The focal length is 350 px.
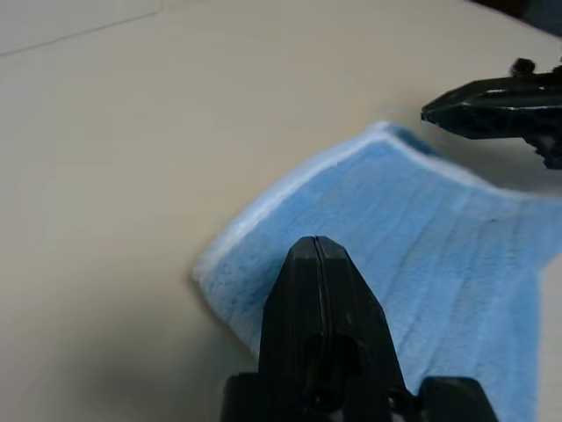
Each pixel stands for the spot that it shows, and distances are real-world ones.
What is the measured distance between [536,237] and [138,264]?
0.231 metres

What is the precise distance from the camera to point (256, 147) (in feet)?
0.749

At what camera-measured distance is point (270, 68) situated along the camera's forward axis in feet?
0.969

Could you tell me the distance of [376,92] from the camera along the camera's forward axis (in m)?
0.301

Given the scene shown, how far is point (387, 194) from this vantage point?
209 millimetres

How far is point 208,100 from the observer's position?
0.251 metres

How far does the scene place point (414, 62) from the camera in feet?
1.165

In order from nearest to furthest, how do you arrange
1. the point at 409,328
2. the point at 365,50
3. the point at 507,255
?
1. the point at 409,328
2. the point at 507,255
3. the point at 365,50

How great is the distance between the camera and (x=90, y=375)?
0.431 feet

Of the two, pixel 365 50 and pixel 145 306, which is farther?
pixel 365 50

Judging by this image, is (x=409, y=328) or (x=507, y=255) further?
(x=507, y=255)

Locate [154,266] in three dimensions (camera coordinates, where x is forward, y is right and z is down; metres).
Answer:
(0.164, -0.060, 0.024)

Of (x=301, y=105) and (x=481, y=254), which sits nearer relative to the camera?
(x=481, y=254)

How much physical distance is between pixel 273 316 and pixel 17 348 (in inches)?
4.44

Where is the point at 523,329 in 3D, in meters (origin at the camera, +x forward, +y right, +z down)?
(0.174, 0.123, 0.058)

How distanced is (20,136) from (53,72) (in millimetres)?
69

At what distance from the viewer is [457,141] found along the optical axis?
0.912ft

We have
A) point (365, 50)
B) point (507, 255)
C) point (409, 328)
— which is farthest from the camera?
point (365, 50)

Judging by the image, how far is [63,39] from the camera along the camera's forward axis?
0.267 m

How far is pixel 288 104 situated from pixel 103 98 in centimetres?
13.1

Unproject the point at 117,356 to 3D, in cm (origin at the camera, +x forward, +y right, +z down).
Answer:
(13.7, -6.5, 5.6)

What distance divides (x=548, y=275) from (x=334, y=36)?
0.291m
